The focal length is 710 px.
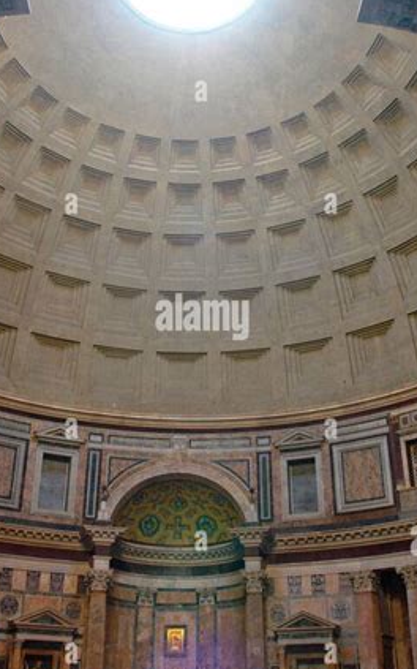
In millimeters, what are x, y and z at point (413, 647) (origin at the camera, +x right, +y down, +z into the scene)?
(6698, 10246, 22973)

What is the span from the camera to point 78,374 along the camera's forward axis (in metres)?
29.0

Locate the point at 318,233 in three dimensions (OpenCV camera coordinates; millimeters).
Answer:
(4515, -4145, 29396)

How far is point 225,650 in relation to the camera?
2652cm

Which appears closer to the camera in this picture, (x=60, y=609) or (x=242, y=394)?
(x=60, y=609)

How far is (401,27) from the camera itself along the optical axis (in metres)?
11.9

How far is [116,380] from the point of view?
29591mm

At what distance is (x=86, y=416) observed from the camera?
92.5 ft

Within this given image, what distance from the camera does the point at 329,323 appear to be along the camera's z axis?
29.3 metres

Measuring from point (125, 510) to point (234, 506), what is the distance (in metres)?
4.37

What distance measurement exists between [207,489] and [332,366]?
717 centimetres

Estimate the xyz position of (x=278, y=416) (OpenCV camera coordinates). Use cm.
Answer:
(284, 333, 2857)

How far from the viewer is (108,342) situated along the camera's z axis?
29.6 meters

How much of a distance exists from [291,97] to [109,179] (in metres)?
7.90

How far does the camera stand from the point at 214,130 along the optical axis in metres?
29.1

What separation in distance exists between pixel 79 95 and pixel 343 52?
996cm

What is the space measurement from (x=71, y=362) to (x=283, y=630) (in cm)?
1318

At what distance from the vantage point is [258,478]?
27.9m

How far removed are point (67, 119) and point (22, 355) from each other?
9336 mm

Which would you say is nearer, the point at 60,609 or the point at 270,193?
the point at 60,609
